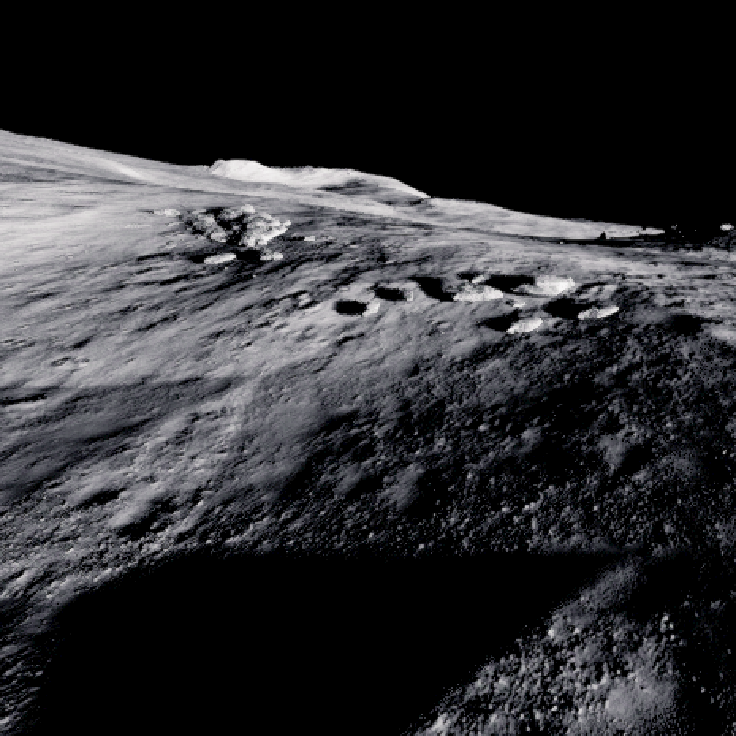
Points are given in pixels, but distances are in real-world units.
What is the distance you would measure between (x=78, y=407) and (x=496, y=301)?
1057cm

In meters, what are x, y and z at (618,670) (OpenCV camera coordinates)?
(2.46, 2.95, 5.08)

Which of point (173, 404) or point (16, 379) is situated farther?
point (16, 379)

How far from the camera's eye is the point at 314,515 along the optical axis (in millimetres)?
7765

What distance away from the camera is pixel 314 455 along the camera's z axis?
356 inches

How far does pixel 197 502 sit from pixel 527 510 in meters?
5.10

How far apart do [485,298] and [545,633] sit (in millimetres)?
9918

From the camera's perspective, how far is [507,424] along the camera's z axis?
914cm

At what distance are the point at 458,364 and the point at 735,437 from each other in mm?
5200

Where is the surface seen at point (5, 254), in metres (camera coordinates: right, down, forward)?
(-13.34, -4.24, 18.74)

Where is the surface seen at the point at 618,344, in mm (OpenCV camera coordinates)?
(5682, -561, 11361)

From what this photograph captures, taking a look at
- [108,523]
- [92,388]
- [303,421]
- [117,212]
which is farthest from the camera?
[117,212]

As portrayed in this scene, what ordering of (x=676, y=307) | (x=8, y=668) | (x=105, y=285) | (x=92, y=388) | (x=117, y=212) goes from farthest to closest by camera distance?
(x=117, y=212) > (x=105, y=285) > (x=676, y=307) > (x=92, y=388) > (x=8, y=668)

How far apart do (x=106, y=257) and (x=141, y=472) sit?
1290 cm

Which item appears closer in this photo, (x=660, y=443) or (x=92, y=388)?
(x=660, y=443)

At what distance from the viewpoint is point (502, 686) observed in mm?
4939

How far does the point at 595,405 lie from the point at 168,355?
9919 millimetres

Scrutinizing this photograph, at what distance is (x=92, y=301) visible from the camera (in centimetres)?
1556

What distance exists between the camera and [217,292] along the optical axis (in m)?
15.6

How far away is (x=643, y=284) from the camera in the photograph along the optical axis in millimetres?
16220

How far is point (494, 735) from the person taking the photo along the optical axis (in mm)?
4566

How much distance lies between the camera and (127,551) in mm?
7398

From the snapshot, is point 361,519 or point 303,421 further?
point 303,421
